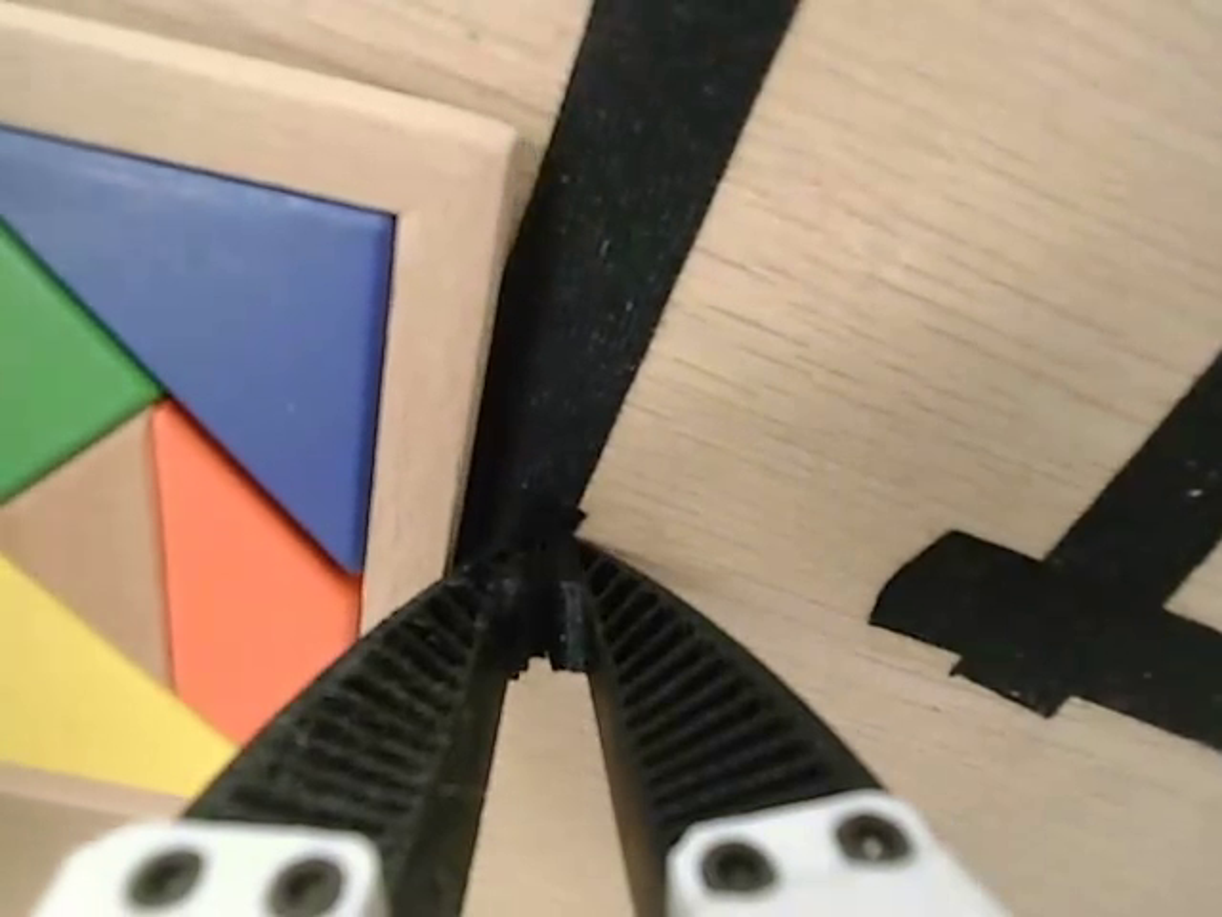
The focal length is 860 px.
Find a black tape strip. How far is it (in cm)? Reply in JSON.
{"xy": [669, 71], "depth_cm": 8.7}
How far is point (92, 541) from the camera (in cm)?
11.3
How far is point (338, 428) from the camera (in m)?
0.104
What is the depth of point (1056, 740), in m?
0.132
